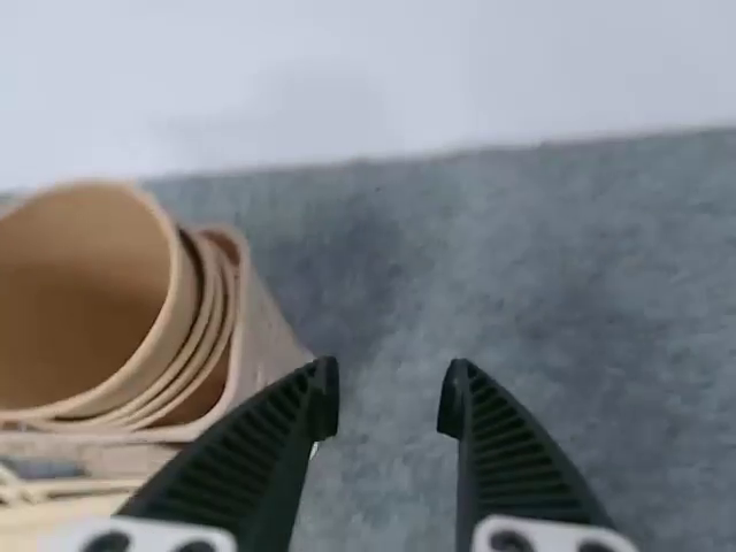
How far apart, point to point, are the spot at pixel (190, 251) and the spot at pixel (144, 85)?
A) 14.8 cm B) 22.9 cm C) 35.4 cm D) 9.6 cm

B

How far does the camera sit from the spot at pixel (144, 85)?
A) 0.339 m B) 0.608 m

A

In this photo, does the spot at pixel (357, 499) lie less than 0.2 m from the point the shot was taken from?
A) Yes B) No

B

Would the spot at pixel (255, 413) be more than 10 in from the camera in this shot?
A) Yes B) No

B

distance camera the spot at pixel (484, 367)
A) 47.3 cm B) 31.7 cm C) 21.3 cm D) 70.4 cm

B

